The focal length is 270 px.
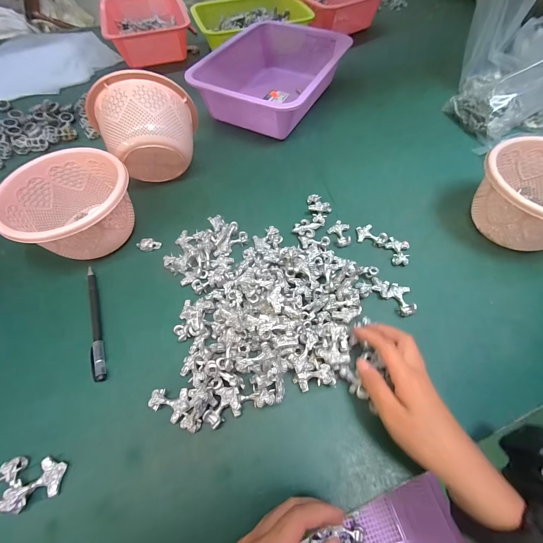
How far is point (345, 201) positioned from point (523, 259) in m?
0.241

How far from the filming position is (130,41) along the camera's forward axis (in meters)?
0.576

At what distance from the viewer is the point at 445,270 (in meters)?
0.334

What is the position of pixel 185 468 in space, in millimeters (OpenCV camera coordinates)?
(-78, 179, 242)

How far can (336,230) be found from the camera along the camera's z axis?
1.228ft

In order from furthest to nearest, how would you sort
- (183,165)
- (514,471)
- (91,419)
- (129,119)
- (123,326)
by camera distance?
(183,165), (129,119), (123,326), (91,419), (514,471)

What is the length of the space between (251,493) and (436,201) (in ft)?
1.410

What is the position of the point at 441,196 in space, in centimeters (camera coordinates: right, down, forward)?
(25.5, -11.3, 39.8)

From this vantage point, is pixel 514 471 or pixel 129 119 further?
pixel 129 119

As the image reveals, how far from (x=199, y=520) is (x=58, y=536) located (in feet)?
0.380

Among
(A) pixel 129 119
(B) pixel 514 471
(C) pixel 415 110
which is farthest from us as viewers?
(C) pixel 415 110

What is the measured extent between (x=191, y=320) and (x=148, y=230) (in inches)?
6.98

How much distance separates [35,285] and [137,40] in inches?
22.55

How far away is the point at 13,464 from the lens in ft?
0.774

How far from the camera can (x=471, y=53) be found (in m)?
0.507

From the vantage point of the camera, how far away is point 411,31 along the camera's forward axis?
2.402 feet

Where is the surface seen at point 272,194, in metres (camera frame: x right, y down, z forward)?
(0.001, -0.123, 0.423)

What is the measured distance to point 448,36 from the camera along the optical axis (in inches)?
26.51

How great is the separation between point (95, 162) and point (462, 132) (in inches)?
23.89

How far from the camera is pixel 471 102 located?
46.9cm

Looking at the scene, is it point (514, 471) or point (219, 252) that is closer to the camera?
point (514, 471)

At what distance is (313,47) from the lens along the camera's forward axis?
55.4 centimetres

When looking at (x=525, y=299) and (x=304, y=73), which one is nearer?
(x=525, y=299)
